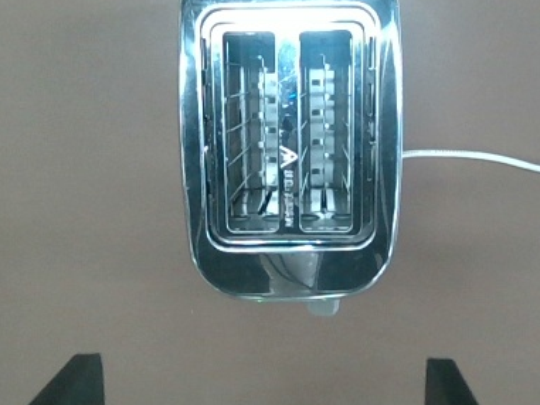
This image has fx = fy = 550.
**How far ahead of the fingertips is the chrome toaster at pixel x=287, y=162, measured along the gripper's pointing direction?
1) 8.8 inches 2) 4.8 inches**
1)

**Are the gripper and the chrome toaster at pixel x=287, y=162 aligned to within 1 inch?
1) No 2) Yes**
1)

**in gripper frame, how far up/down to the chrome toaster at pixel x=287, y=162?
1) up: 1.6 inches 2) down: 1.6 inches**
1)

